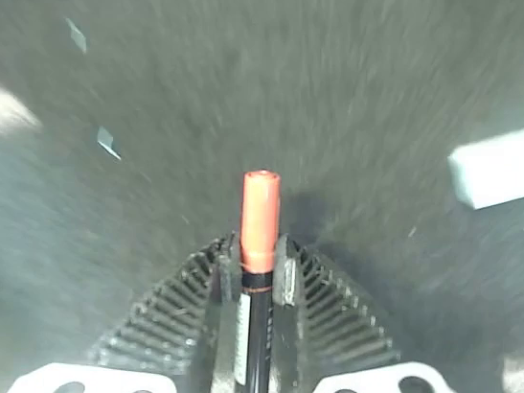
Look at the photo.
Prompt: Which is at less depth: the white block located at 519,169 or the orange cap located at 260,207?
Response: The orange cap

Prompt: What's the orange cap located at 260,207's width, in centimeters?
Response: Approx. 1.1 cm

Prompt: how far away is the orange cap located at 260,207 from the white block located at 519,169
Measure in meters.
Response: Approx. 0.095 m

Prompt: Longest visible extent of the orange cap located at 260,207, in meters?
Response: Approx. 0.031 m

